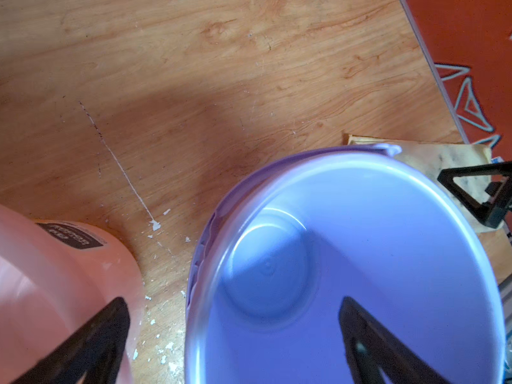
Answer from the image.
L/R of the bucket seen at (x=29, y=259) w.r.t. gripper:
left
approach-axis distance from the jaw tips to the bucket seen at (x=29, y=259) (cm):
0.9
